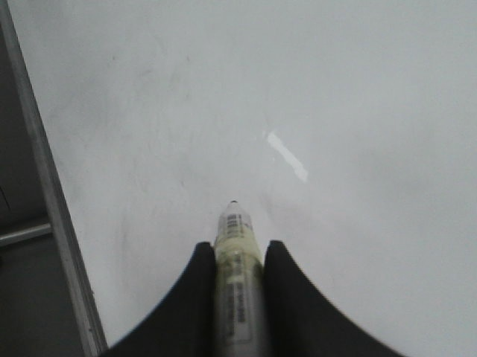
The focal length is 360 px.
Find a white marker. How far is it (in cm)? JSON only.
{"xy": [241, 319], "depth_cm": 7.5}
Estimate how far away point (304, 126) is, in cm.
22.8
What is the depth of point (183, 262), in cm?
24.0
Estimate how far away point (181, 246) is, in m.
0.24
